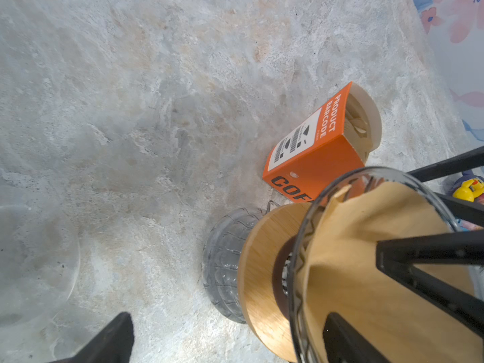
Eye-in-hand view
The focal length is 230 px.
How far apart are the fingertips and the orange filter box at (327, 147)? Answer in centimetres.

15.1 centimeters away.

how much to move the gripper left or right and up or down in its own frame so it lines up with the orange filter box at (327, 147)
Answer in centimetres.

The gripper should go 8.2 centimeters right and 3.5 centimeters up.

